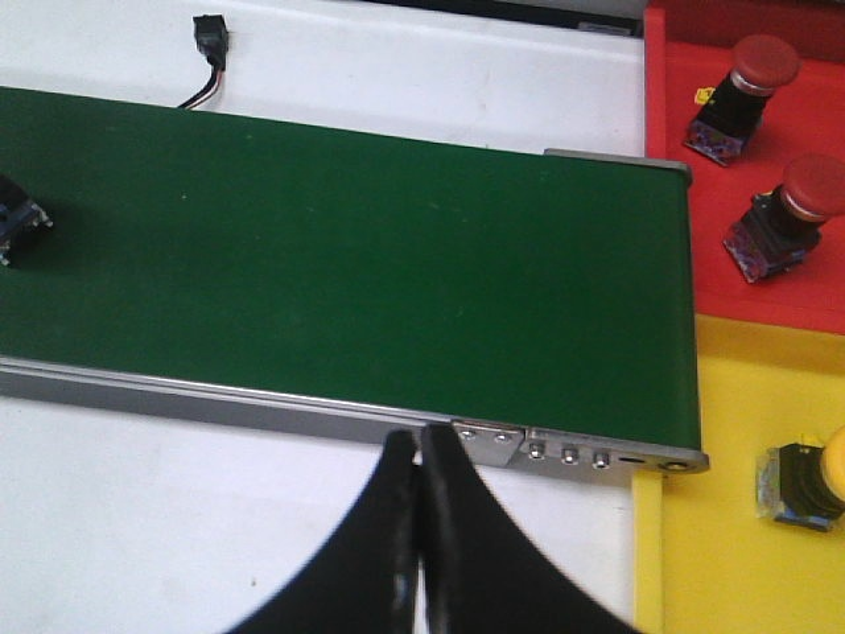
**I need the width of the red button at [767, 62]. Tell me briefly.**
Close to 1.4 in.

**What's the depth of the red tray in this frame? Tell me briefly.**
18.5 in from the camera.

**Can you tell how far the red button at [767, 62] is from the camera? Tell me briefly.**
14.4 in from the camera.

